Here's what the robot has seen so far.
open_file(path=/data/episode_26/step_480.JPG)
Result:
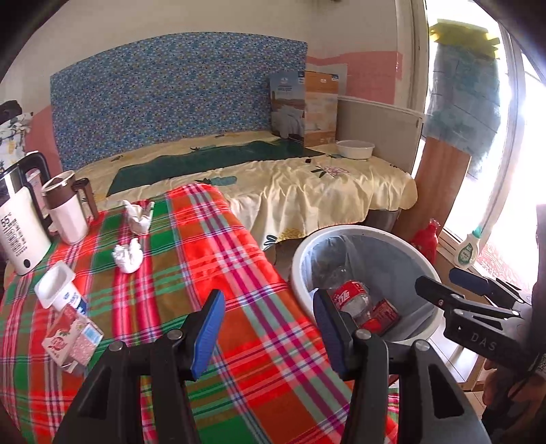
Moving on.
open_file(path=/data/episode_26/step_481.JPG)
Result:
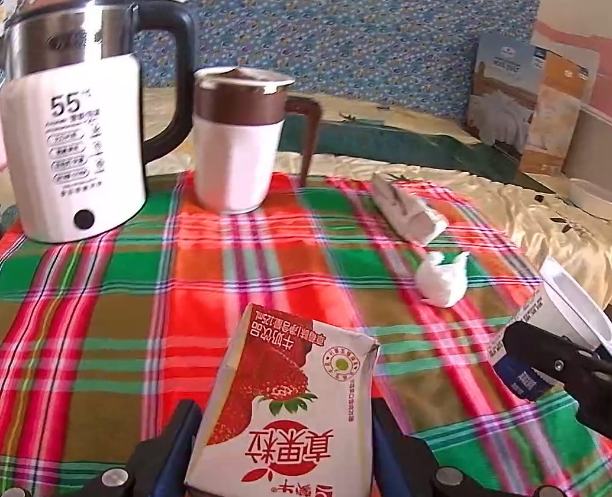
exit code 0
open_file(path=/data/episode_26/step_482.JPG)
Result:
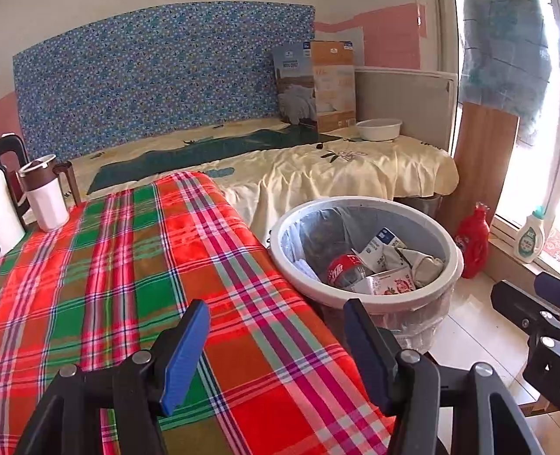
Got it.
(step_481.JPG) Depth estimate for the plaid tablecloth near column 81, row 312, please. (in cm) 21.1 centimetres
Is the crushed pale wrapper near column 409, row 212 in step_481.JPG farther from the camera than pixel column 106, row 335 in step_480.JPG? Yes
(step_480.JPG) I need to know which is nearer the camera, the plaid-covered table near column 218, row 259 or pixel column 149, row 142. The plaid-covered table near column 218, row 259
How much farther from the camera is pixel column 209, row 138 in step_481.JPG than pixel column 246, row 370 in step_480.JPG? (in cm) 14.6 centimetres
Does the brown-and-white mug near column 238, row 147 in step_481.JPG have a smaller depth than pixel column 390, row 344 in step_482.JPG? No
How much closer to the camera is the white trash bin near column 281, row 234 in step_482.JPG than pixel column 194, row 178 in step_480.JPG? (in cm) 39.8 centimetres
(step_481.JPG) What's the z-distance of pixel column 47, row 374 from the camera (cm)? 16.5 centimetres
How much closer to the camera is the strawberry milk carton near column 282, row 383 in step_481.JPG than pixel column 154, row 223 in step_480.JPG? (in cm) 24.2 centimetres
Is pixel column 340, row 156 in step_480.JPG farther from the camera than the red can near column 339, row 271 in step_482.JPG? Yes
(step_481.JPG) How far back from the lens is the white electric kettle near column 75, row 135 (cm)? 24.5 centimetres
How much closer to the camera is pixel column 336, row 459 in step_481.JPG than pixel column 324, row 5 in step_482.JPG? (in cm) 128.1 centimetres
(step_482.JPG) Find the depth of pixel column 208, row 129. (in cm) 143.7 centimetres
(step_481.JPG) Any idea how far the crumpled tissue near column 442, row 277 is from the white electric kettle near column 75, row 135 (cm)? 31.2 centimetres
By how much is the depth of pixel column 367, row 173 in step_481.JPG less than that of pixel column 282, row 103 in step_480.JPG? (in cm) 45.1 centimetres
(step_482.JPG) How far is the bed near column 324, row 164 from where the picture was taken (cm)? 82.8 centimetres
